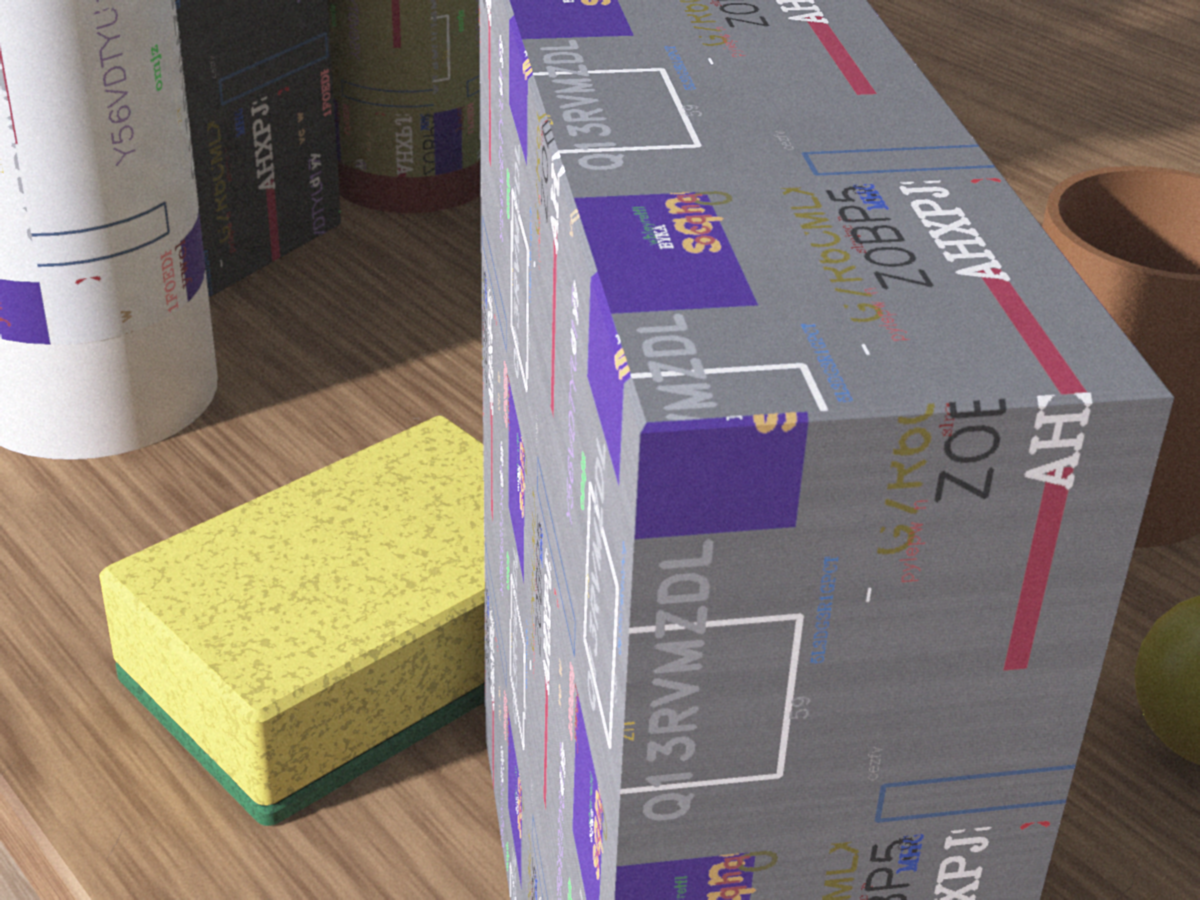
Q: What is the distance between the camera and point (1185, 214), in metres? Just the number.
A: 0.503
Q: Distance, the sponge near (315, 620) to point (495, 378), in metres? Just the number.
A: 0.100
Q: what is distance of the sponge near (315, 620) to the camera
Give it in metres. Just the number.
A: 0.407
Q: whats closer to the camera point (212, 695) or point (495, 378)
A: point (495, 378)
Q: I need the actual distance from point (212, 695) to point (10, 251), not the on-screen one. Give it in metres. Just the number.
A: 0.157
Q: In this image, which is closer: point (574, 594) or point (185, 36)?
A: point (574, 594)
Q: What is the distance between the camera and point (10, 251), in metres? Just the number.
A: 0.476
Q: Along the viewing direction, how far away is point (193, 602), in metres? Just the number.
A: 0.411
